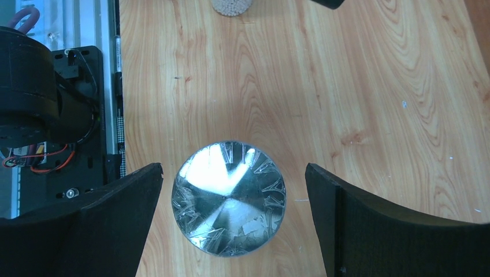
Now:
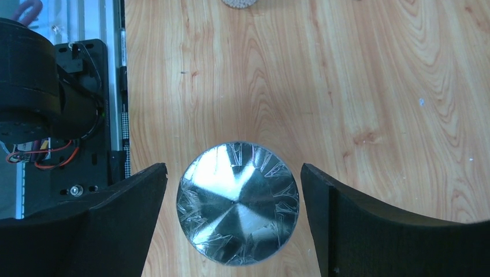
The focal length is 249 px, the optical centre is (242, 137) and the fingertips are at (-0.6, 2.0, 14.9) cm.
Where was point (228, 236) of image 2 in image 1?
[220, 229]
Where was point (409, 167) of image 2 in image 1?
[394, 166]
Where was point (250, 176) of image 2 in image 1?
[241, 173]
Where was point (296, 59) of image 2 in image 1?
[285, 64]
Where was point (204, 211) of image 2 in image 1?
[197, 206]
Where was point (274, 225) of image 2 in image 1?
[263, 218]
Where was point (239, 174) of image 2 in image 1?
[231, 171]
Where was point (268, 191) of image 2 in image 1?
[258, 187]
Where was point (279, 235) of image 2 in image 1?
[268, 227]
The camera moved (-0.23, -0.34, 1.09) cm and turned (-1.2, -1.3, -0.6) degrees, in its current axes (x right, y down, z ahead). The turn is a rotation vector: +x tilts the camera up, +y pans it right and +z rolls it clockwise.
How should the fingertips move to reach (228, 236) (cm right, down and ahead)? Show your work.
In image 1: (220, 229)
Lens distortion: small
With the camera's turn undone = (220, 229) rotated by (1.2, 1.3, 0.6) degrees = (225, 223)
Shift in y = 223 − 236 = -13 px
Pixels from centre = 223 − 137 = 86 px
Depth = (focal length × move down − pixels from centre × move ahead) ÷ shift = (249 × (-0.34) − 86 × 1.09) ÷ (-13) = (-84.66 − 93.74) ÷ (-13) = -178.4 ÷ (-13) = 13.7 cm
Right of the camera = (x − centre x) × depth ÷ focal length = (228 − 242) × 13.7 ÷ 249 = -0.8 cm
Down from the camera = (y − centre y) × depth ÷ focal length = (236 − 137) × 13.7 ÷ 249 = 5.4 cm
From the fingertips = (right, down, depth) − fingertips = (-0.8, 5.4, 13.7) − (-0.6, 2.0, 14.9) = (-0.2, 3.4, -1.2) cm
Between the fingers? maybe
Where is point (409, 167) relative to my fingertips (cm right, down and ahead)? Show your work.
In image 1: (394, 166)
Lens distortion: small
With the camera's turn undone = (394, 166) rotated by (1.2, 1.3, 0.6) degrees = (401, 163)
Shift in x = 401 − 409 = -8 px, too small to triangulate
Depth by eye ≈ 28.3 cm
Right of the camera ≈ 19.2 cm
Down from the camera ≈ 3.4 cm
From the fingertips = (right, down, depth) − fingertips = (19.2, 3.4, 28.3) − (-0.6, 2.0, 14.9) = (19.8, 1.4, 13.4) cm
Between the fingers? no
